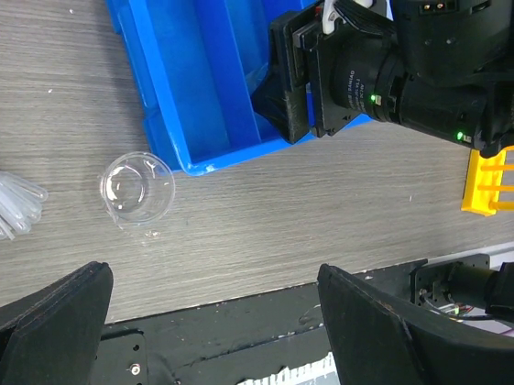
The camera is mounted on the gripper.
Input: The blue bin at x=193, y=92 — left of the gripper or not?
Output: Yes.
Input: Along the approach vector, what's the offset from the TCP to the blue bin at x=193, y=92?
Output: 251 mm.
